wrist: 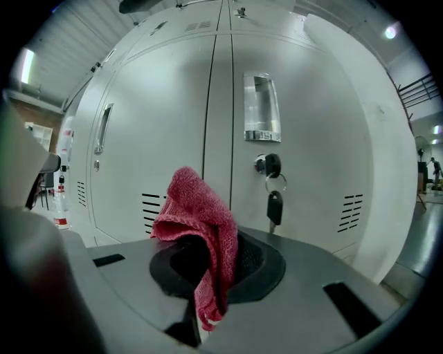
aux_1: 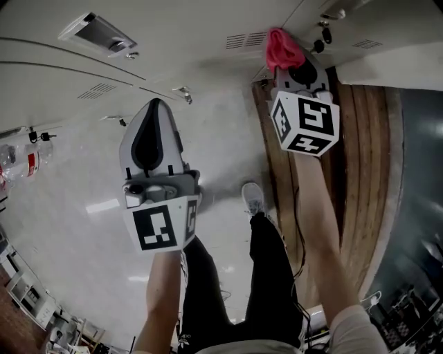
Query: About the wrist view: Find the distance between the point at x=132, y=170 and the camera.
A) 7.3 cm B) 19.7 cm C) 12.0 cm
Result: C)
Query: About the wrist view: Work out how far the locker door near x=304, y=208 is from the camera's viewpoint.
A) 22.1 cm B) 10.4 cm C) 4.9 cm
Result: B)
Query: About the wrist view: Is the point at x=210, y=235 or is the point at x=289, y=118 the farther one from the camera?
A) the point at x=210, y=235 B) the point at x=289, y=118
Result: B)
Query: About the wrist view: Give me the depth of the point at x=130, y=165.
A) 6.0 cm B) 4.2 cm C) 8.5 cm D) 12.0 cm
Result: D)
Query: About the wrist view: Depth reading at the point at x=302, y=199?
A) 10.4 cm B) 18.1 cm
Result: A)
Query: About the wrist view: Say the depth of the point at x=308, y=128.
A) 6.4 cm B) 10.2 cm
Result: B)
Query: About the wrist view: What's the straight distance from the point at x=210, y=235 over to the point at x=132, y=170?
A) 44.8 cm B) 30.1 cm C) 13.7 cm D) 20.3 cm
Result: C)
